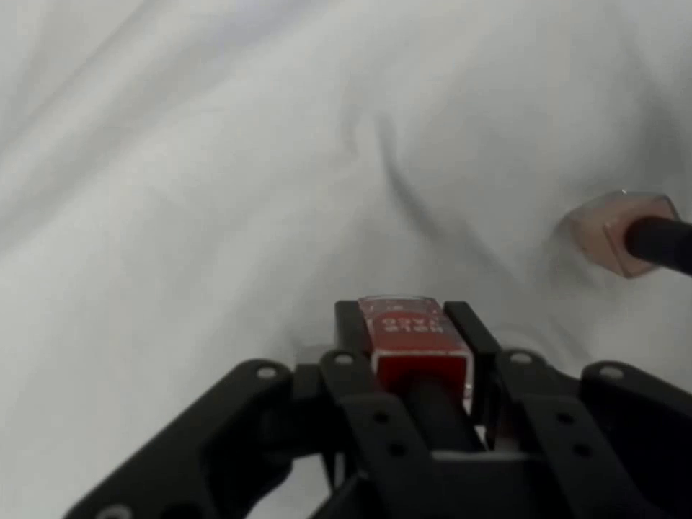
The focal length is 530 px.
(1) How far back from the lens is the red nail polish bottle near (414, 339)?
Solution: About 139 mm.
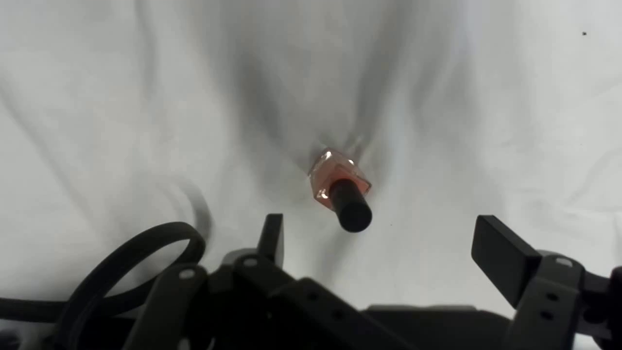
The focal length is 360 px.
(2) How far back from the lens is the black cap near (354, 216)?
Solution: About 182 mm.
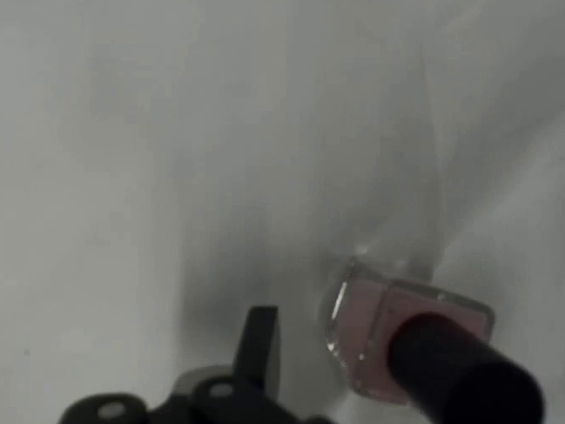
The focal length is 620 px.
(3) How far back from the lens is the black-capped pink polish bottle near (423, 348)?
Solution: About 133 mm.
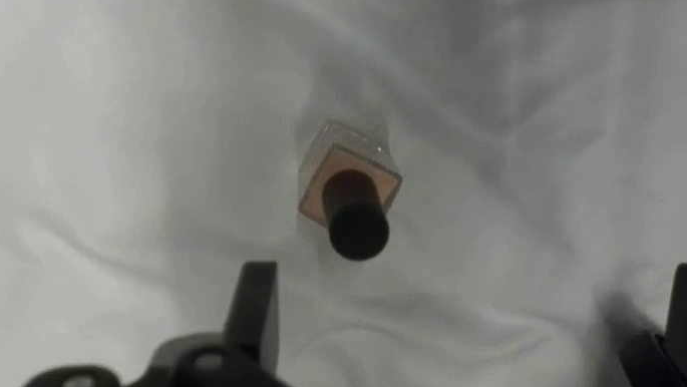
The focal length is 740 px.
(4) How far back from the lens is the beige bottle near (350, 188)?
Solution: About 219 mm.
